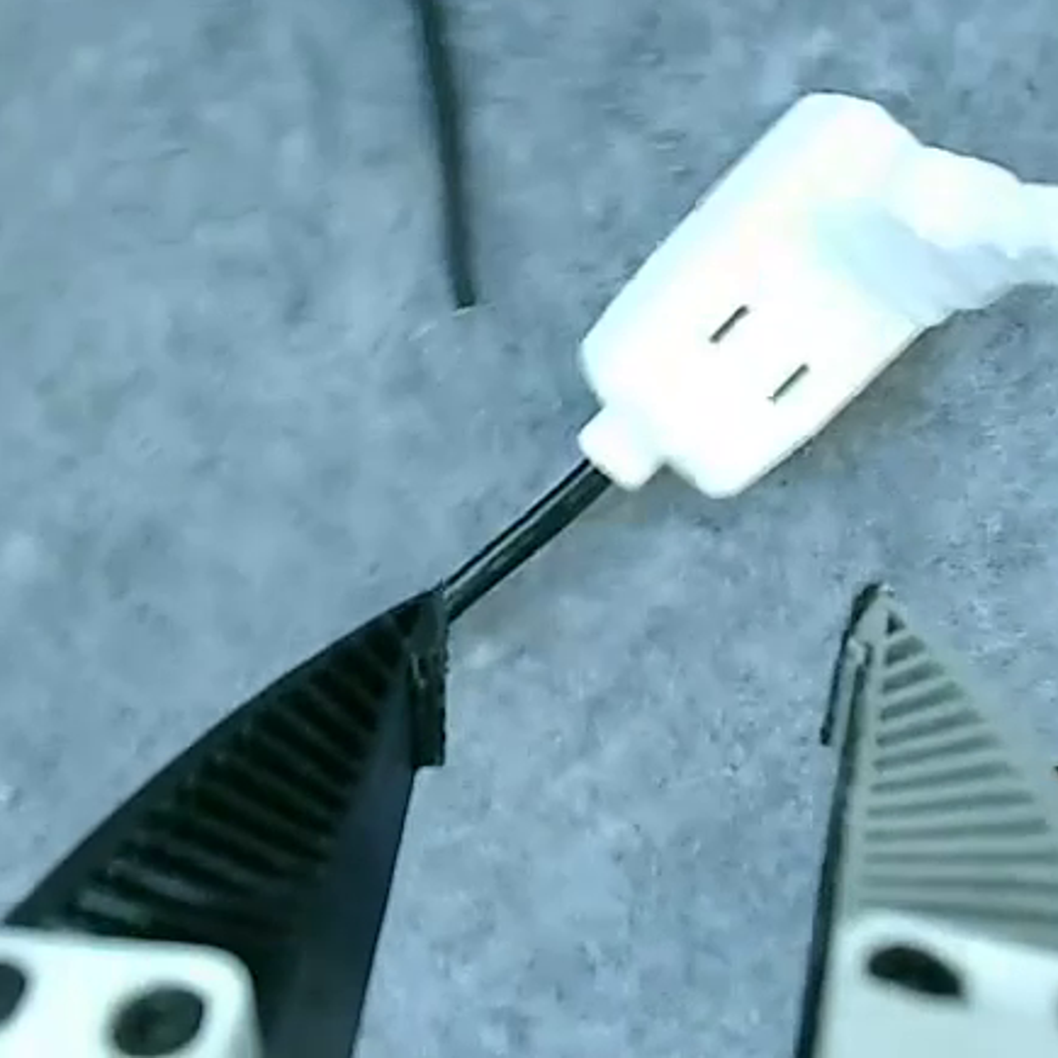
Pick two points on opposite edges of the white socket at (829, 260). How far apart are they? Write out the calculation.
Physical size ~ 3.3 cm
Opposite edges: (764, 137), (884, 365)
Apparent size = sqrt((884 - 764)**2 + (365 - 137)**2) = 258 px
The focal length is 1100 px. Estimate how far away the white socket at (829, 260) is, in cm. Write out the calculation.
Distance from the camera = focal length * physical size / apparent size = 1100 * 3.3 / 258 = 14.1 cm
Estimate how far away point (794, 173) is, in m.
0.133
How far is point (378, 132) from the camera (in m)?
0.147
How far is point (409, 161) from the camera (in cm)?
14.9
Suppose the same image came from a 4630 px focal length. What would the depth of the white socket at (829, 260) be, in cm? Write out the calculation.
Distance from the camera = focal length * physical size / apparent size = 4630 * 3.3 / 258 = 59.2 cm
